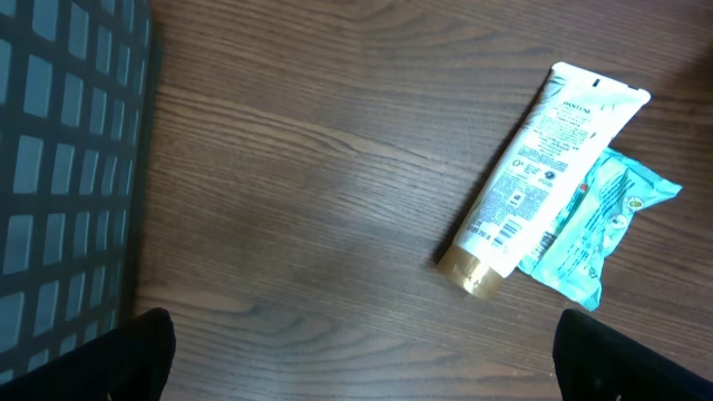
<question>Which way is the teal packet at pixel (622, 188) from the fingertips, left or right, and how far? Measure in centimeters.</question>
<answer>20.8 centimeters right, approximately.</answer>
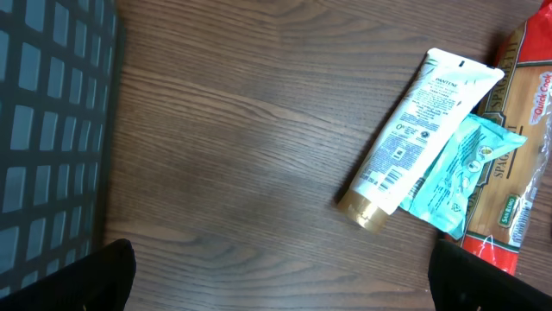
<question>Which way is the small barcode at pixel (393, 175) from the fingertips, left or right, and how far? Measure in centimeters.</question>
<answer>11.4 centimeters right, approximately.</answer>
